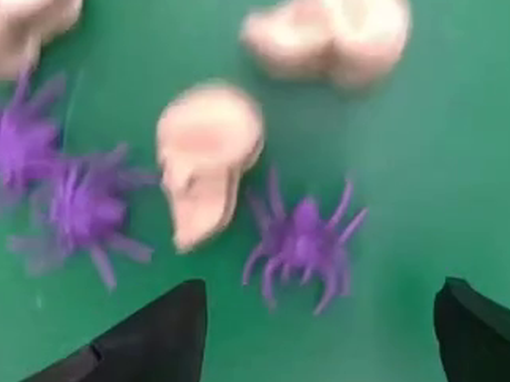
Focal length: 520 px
(1) If someone slid the purple spider at pixel column 305, row 242 over to the beige skull at pixel column 207, row 155, would it travel up or down in the frame?
Solution: up
(2) Moving the beige skull at pixel column 207, row 155 horizontally to reach the purple spider at pixel column 305, row 242: right or left?
Solution: right
